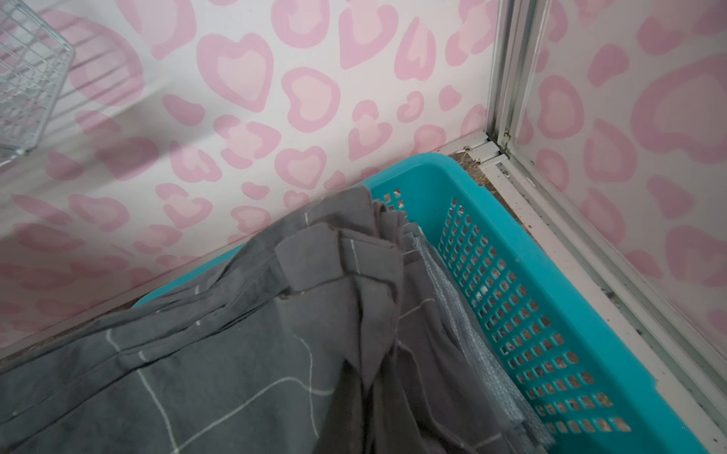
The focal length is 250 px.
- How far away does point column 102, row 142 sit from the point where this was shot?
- Estimated at 0.28 metres.
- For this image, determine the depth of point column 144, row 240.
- Estimated at 0.39 metres.
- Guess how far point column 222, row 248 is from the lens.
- Approximately 0.43 metres.
